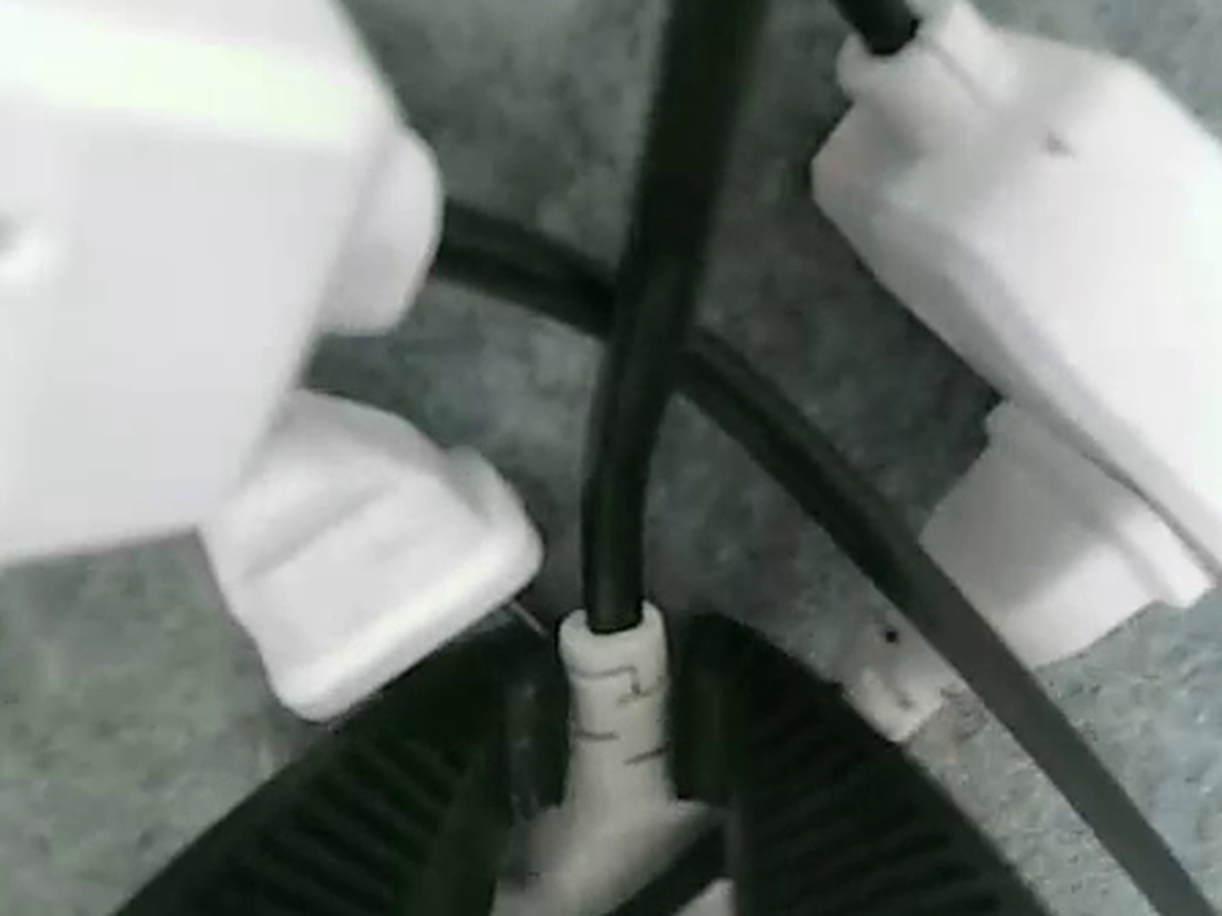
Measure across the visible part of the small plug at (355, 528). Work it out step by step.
True span ~ 2.1 cm
Edges: (232, 611), (471, 452)
Apparent span = sqrt((471 - 232)**2 + (611 - 452)**2) = 287 px
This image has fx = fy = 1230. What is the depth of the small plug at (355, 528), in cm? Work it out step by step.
Depth = focal length * true span / apparent span = 1230 * 2.1 / 287 = 9.0 cm
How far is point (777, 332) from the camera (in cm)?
11.2
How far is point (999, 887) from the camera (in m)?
0.09
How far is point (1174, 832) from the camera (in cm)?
17.9
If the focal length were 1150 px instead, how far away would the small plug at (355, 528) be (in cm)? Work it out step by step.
Depth = focal length * true span / apparent span = 1150 * 2.1 / 287 = 8.4 cm
